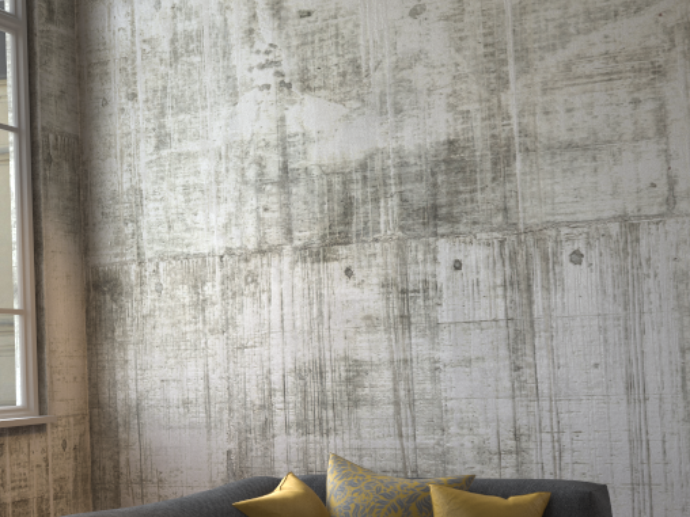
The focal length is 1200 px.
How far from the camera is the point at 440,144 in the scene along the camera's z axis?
6372mm

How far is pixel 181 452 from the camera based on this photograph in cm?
683

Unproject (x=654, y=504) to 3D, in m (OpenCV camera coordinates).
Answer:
(1.47, 1.18, 5.86)

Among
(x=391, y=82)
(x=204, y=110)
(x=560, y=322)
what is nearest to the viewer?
(x=560, y=322)

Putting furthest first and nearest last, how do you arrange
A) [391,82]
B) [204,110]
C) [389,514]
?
1. [204,110]
2. [391,82]
3. [389,514]

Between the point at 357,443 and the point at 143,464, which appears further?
the point at 143,464

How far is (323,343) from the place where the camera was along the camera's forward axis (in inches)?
258

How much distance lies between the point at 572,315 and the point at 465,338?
0.55m

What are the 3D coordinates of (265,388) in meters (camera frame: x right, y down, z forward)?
(-0.44, 0.72, 6.66)

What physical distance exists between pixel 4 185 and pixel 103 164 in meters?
0.71

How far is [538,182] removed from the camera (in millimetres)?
6169

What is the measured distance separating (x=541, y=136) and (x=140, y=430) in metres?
2.81

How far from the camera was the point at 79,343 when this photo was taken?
23.1 feet

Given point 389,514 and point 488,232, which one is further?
point 488,232

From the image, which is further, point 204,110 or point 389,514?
point 204,110

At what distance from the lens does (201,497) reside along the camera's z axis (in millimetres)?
3533

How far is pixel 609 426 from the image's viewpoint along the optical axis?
596 centimetres

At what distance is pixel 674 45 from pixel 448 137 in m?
1.16

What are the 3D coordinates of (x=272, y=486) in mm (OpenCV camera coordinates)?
(-233, 734, 3838)

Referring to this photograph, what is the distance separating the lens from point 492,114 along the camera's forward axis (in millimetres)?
6281

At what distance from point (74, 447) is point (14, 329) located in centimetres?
83

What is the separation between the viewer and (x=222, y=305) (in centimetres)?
679

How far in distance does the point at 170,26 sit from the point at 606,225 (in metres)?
2.77
